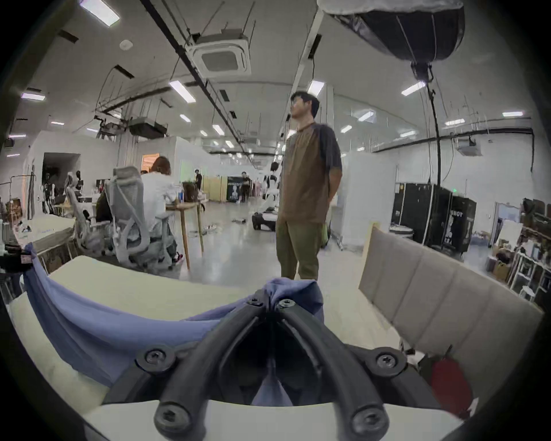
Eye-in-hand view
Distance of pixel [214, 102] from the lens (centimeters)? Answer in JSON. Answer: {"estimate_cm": 406.6}
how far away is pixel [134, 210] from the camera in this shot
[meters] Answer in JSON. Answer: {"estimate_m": 0.875}
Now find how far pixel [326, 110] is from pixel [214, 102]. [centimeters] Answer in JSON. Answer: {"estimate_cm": 384.5}
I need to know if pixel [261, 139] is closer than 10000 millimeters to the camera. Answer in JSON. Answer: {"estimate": true}
